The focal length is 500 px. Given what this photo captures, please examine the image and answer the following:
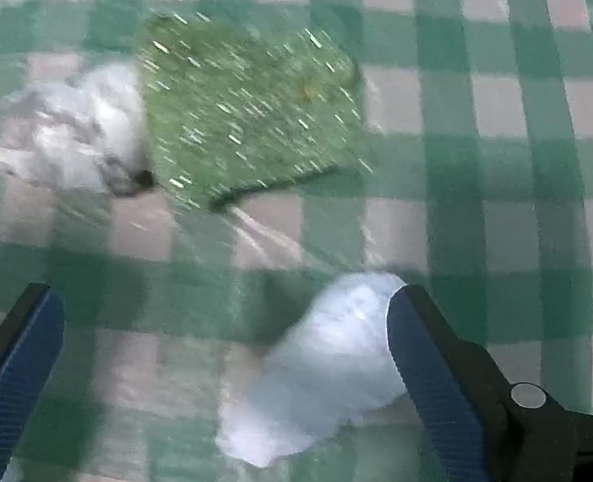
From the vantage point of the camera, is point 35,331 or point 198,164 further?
point 198,164

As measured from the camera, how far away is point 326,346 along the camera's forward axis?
0.18 m

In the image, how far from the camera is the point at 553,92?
25.0 centimetres

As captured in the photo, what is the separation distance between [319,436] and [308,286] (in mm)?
76

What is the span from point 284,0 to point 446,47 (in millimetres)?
93

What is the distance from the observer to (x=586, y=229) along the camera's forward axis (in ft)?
0.77

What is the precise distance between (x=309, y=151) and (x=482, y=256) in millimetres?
99

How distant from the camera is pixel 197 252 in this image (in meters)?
0.23

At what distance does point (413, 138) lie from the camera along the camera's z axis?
245 millimetres

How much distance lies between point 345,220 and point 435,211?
0.147 ft

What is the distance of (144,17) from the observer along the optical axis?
0.24 m

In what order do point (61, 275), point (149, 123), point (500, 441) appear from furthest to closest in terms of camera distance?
point (61, 275)
point (149, 123)
point (500, 441)

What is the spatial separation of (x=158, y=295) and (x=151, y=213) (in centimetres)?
4.0

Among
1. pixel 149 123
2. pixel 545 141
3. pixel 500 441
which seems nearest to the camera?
pixel 500 441

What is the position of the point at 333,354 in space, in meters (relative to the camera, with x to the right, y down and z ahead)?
(0.014, 0.042, 0.181)

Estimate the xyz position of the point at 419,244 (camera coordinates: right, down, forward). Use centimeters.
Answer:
(5.8, 0.3, 23.6)

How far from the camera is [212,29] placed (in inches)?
7.94

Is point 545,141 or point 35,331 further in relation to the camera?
point 545,141

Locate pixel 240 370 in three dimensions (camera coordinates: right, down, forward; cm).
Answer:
(-2.4, 5.8, 22.0)

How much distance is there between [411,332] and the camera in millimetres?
104

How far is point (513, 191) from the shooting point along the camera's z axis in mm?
242

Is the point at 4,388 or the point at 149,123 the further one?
the point at 149,123

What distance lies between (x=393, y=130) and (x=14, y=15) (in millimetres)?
220
